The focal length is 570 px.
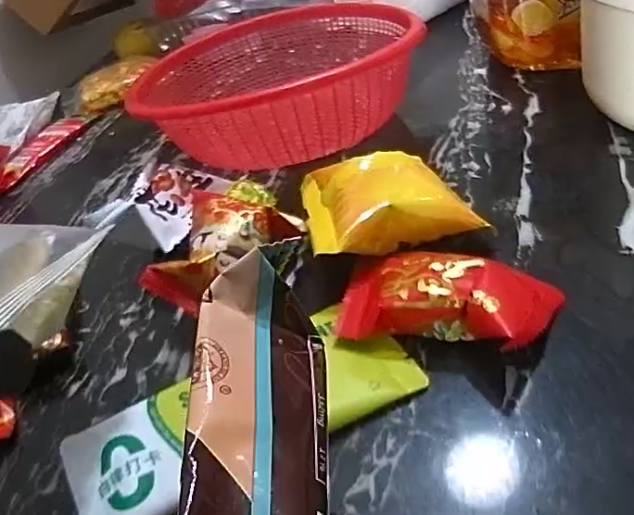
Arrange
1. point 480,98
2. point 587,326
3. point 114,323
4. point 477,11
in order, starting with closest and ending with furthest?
point 587,326, point 114,323, point 480,98, point 477,11

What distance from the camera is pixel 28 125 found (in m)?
0.474

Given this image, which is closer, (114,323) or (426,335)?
(426,335)

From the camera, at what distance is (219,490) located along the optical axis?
81 millimetres

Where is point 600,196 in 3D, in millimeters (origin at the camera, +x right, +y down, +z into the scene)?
(135, -35, 250)

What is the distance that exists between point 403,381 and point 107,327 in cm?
14.2

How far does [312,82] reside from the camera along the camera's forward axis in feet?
0.852

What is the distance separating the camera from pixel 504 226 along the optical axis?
24.6 cm

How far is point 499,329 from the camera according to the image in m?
0.172

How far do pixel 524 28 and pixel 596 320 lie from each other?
238mm

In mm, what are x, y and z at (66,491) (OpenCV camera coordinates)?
(-93, 84, 183)

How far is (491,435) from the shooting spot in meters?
0.168

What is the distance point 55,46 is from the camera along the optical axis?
0.642 metres

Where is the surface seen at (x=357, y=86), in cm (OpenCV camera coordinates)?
(2.1, -8.6, 27.6)

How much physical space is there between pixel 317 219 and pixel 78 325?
0.126 meters

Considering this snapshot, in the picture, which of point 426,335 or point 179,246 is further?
point 179,246

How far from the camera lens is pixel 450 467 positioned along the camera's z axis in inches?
6.38

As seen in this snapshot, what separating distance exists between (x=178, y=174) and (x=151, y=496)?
0.575ft

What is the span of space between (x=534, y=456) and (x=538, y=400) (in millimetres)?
22

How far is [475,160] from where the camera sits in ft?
0.962

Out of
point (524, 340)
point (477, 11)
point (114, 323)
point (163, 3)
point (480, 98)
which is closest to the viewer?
point (524, 340)

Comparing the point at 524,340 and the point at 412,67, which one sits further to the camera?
the point at 412,67

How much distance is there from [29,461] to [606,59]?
0.343 metres
